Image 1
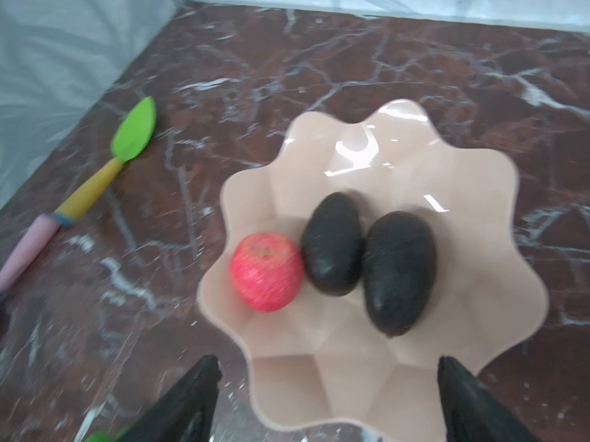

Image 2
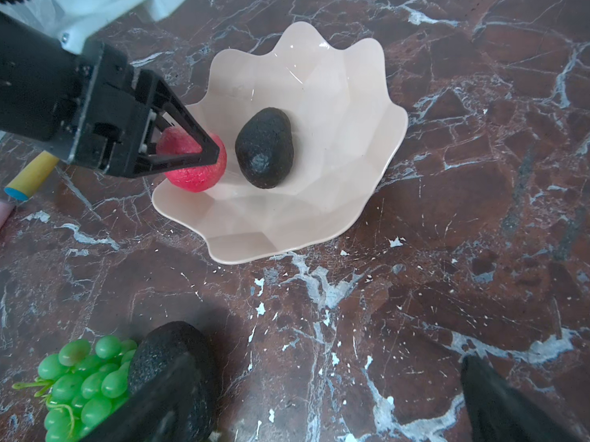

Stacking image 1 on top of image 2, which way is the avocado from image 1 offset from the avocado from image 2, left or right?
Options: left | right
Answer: right
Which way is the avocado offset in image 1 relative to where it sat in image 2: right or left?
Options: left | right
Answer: right
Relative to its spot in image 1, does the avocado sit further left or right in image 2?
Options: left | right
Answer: left
